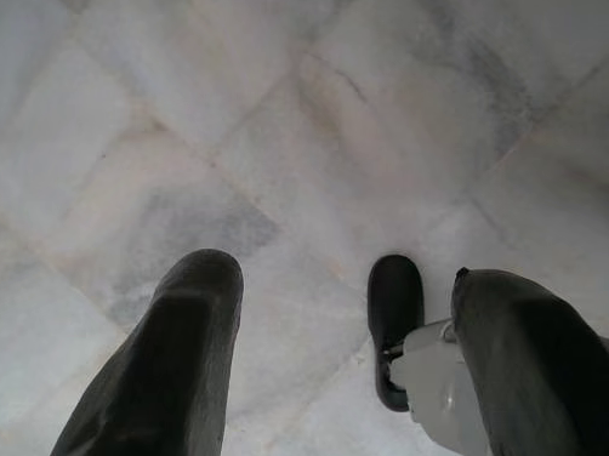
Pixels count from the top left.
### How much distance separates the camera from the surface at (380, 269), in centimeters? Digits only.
64.4

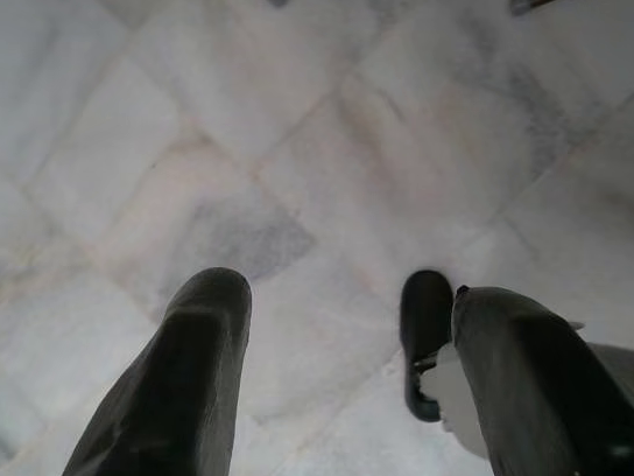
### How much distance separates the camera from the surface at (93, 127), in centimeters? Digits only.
70.7

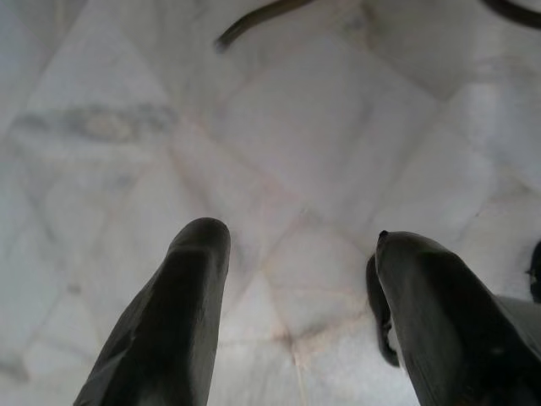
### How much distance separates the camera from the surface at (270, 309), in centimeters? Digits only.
64.7

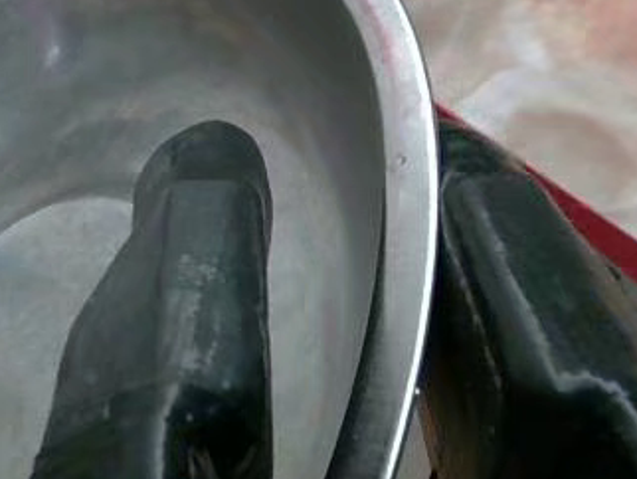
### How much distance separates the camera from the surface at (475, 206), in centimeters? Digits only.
7.7

